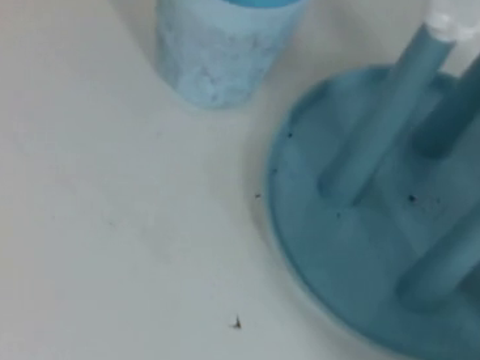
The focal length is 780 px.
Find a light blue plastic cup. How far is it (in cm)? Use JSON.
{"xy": [228, 17], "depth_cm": 34.5}
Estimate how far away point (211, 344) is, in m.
0.36
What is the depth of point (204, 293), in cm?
36.7
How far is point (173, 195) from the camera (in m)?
0.38
